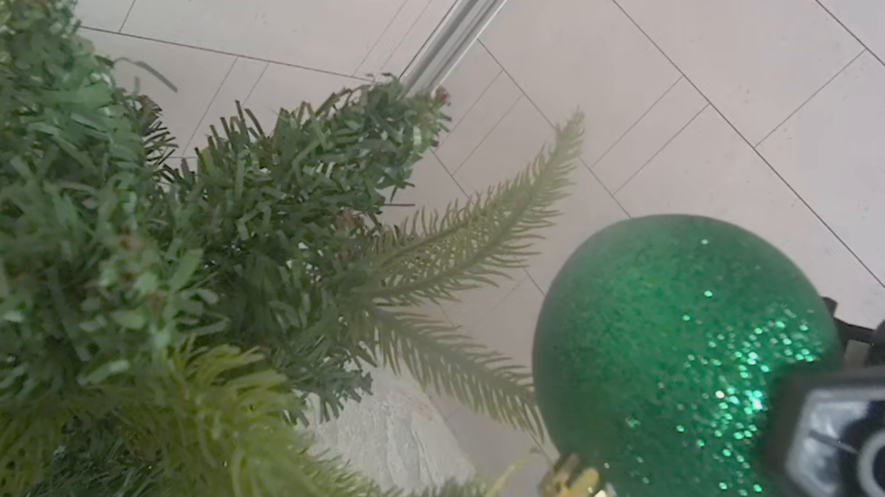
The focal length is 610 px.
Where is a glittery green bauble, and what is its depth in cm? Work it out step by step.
Location: (685, 316)
Opposite edges: (539, 317), (771, 403)
Span in pixels = √((771 − 539)² + (403 − 317)²) = 247 px
Actual span ≈ 4.4 cm
Distance = focal length × actual span / span in pixels = 610 × 4.4 / 247 = 10.9 cm
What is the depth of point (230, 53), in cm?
52.4
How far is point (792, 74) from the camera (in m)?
0.565
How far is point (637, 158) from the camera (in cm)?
63.6
